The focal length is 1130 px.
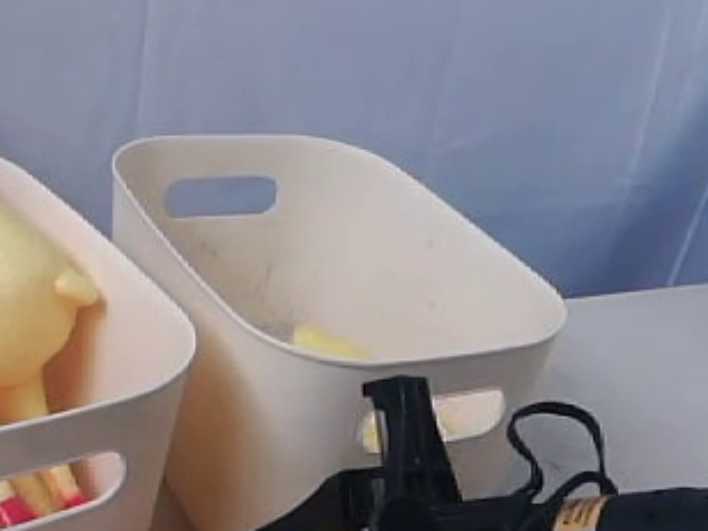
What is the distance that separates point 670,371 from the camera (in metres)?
0.835

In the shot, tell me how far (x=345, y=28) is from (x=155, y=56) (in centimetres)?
14.5

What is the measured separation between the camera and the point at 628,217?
3.526ft

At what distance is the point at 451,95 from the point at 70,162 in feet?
1.007

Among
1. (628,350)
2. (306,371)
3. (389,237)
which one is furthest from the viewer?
(628,350)

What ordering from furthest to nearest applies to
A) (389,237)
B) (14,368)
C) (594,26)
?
(594,26) > (389,237) > (14,368)

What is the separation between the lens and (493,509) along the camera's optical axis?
0.375 meters

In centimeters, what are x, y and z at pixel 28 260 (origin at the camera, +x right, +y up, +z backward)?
(-14.4, 0.2, -49.3)

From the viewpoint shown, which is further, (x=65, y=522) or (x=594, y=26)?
(x=594, y=26)

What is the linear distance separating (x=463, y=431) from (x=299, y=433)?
0.302 feet

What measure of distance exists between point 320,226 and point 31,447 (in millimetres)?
341

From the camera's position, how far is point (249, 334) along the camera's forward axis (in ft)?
1.526

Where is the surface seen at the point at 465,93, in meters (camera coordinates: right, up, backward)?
(0.087, 0.136, -0.911)

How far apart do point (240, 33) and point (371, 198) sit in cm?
18.3

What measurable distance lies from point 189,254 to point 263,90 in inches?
7.31

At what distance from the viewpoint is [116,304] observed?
0.505 metres

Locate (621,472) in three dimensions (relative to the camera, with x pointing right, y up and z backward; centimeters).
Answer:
(16.3, -12.7, -70.2)

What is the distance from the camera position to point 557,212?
102.6 cm

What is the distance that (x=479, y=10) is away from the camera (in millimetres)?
878

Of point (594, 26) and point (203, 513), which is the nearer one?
point (203, 513)

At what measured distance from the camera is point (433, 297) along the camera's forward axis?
2.102 ft

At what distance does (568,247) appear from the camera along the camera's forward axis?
1.057 meters

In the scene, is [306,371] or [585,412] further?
[585,412]
